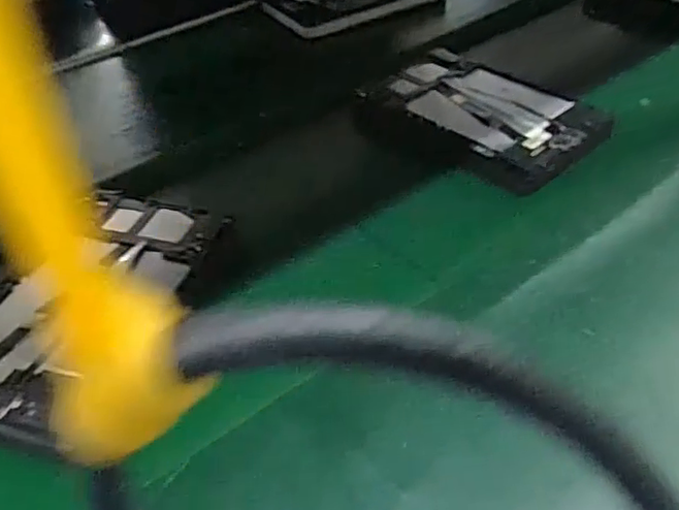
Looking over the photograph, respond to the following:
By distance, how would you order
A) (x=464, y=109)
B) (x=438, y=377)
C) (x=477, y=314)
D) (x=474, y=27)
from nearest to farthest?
(x=438, y=377) < (x=477, y=314) < (x=464, y=109) < (x=474, y=27)

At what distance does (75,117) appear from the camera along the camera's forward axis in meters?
1.07

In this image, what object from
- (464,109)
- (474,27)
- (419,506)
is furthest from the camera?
(474,27)

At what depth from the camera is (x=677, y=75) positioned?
2.312 feet

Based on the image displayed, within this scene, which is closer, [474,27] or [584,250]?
[584,250]

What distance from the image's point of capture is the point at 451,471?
0.40 m

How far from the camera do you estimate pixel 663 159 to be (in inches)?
24.64

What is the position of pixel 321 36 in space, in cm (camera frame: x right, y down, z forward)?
(-2.4, -29.1, 87.2)

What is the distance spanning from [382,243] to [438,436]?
0.20 m

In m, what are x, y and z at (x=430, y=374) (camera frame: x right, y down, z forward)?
(0.064, 0.083, 0.456)

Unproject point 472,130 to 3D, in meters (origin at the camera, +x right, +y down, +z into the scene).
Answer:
(0.131, -0.123, 0.646)

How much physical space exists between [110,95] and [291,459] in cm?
86.2

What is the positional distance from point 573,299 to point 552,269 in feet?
0.10

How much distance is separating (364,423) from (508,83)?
0.44 metres

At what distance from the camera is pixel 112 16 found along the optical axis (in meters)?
0.97

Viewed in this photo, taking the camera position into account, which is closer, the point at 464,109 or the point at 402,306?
the point at 402,306

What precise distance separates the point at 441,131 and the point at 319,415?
0.34 m

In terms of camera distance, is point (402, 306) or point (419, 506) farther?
point (402, 306)

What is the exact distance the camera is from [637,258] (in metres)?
0.54

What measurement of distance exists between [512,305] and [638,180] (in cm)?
21.1

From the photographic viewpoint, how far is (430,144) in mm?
662

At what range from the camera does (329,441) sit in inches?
16.67

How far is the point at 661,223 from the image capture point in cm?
55.4
